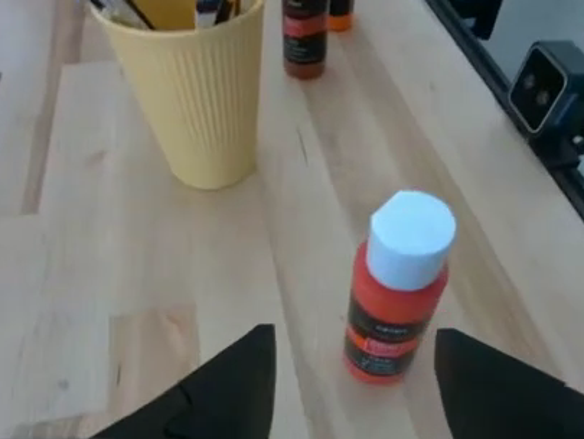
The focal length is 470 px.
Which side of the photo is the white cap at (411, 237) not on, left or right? left
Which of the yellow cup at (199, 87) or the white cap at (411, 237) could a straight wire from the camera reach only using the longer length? the yellow cup
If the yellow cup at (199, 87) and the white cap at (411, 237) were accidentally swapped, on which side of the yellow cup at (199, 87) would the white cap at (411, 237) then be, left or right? left
